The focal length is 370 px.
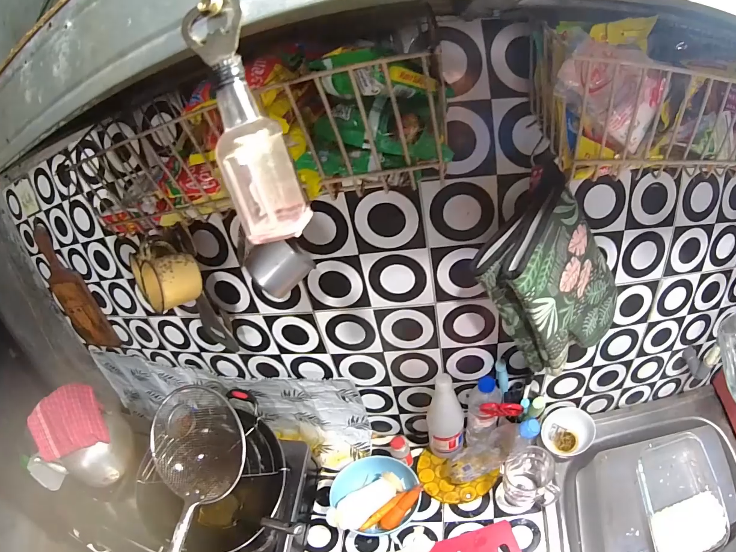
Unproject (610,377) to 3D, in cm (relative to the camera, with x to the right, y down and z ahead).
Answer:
(48.5, 21.2, 61.2)

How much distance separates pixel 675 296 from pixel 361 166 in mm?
596

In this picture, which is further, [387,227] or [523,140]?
[387,227]

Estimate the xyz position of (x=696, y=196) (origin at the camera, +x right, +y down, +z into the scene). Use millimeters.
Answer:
(488, -111, 377)

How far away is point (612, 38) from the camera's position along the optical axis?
0.20 m

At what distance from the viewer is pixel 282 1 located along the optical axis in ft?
0.41

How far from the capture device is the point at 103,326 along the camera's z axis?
2.361 feet

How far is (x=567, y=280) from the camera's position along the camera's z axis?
14.76 inches

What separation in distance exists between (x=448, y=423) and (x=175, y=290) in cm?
51.5

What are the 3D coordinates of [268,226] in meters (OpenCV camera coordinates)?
(-0.046, -0.023, 0.168)

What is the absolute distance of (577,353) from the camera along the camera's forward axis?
59.2 centimetres

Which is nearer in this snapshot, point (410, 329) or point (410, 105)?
point (410, 105)

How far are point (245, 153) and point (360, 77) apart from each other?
127 mm

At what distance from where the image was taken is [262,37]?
1.167ft

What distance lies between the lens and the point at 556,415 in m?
0.68

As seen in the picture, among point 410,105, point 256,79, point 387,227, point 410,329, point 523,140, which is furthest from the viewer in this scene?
point 410,329

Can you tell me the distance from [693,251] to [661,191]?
15.0 cm

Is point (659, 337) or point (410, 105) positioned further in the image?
point (659, 337)

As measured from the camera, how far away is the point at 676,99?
8.38 inches

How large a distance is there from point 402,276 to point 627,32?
431 millimetres

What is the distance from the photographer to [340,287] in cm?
56.9

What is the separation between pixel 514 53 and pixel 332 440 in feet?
2.70

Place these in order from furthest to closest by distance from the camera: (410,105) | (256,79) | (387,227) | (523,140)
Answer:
(387,227) → (523,140) → (410,105) → (256,79)
